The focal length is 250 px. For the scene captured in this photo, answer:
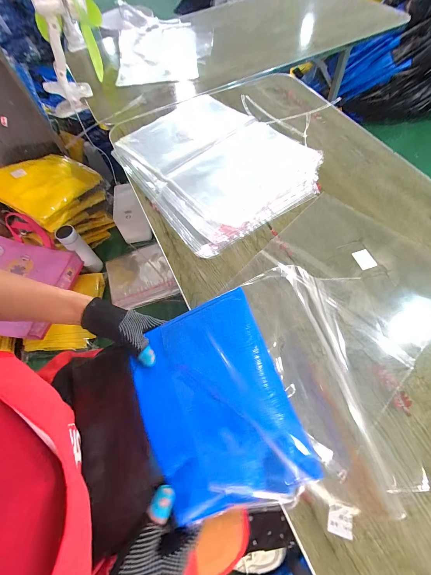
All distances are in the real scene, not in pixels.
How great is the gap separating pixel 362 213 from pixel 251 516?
550 mm

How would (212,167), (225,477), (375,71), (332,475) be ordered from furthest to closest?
(375,71) > (212,167) > (332,475) > (225,477)

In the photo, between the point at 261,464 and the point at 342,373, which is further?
the point at 342,373

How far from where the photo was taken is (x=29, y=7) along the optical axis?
3.675ft

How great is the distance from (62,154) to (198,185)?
0.641m

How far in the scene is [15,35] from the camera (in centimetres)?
137.5

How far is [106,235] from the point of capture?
1.088 metres

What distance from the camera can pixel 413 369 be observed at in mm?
369

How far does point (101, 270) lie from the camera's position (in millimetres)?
998

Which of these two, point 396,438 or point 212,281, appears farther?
point 212,281

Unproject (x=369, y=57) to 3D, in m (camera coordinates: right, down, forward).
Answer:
(0.718, -1.071, 1.158)

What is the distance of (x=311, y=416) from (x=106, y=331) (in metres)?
0.324

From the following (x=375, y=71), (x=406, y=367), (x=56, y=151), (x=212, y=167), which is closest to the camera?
(x=406, y=367)

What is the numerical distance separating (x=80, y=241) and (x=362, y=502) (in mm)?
959

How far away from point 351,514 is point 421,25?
1.828 m

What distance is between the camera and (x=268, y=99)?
28.20 inches

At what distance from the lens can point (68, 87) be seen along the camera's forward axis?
0.727m

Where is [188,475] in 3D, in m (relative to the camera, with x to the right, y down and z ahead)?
(-0.030, 0.213, 0.282)

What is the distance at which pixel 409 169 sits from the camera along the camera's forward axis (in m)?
0.588

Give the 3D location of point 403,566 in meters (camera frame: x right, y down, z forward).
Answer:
(0.210, 0.311, 0.278)

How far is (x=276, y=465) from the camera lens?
279mm

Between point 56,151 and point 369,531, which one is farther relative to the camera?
point 56,151

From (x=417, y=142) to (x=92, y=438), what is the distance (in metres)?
1.922
